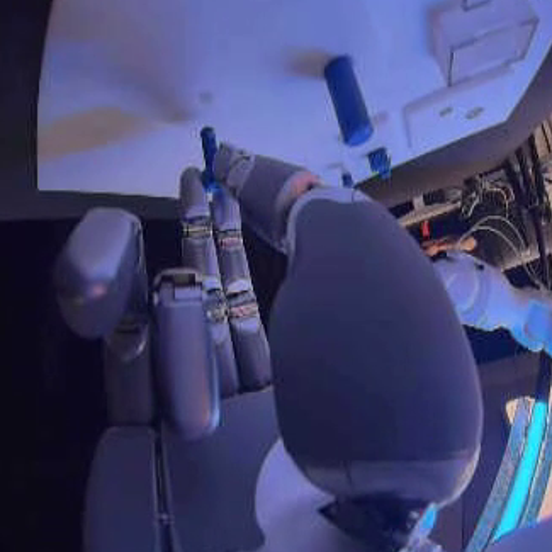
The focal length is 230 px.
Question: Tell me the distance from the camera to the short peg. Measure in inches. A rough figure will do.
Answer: 4

